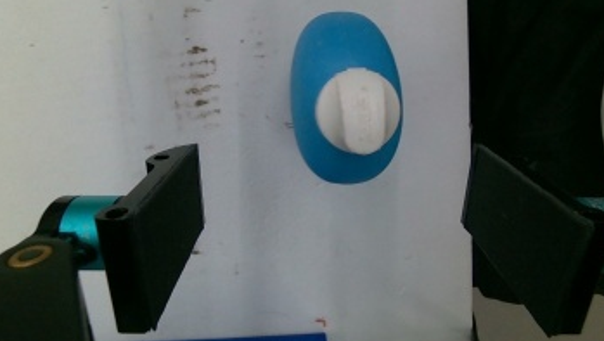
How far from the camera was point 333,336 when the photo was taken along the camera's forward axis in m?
0.364

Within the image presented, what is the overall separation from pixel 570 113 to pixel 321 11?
0.807 feet

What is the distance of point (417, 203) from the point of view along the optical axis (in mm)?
348

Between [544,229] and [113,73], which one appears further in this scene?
[113,73]

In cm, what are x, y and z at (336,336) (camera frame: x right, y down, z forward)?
(3.3, 15.9, 36.4)

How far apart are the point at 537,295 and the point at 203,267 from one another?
31.3 centimetres

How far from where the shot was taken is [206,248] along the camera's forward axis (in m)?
0.348

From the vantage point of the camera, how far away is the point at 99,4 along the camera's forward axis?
31.5cm

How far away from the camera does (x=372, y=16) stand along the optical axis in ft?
1.062

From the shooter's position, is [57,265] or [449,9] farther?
[449,9]

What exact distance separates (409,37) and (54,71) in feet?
1.023

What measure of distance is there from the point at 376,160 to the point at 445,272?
0.241 m

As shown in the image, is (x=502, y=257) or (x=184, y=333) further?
(x=184, y=333)

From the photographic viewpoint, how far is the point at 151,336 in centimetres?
35.9

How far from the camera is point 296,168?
1.115 feet

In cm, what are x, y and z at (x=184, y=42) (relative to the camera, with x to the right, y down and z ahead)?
(-10.2, -11.1, 32.2)

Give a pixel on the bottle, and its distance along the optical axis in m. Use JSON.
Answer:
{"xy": [346, 108], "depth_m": 0.137}

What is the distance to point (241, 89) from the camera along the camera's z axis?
0.329m
